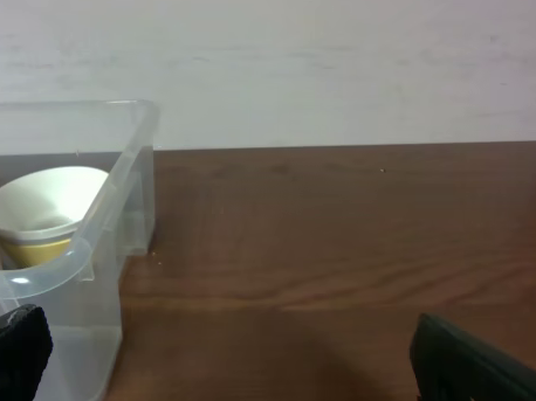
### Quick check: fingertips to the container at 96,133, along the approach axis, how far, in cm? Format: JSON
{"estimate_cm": 31.8}

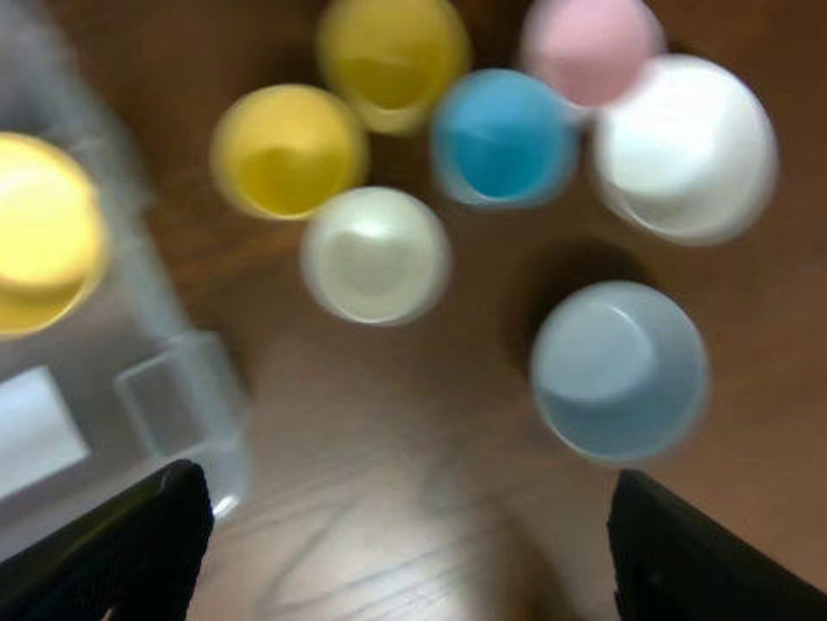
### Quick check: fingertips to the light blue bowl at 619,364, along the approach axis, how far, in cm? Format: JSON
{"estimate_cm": 29.4}

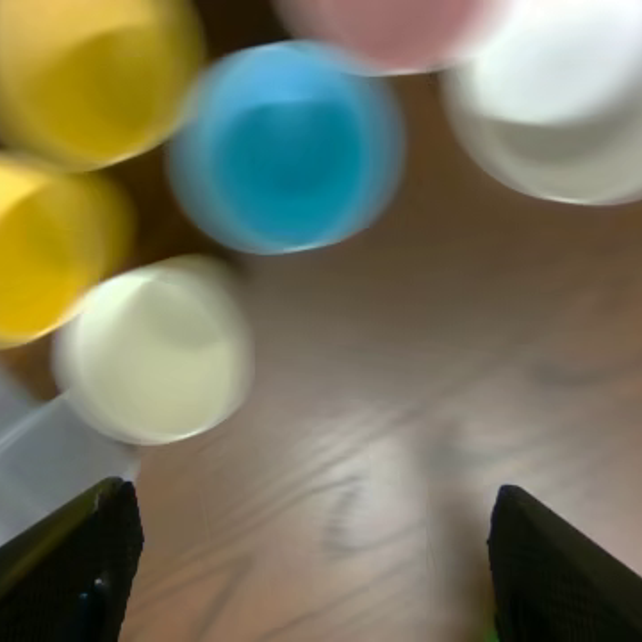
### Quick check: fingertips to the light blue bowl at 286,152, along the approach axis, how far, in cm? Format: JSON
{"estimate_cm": 18.2}

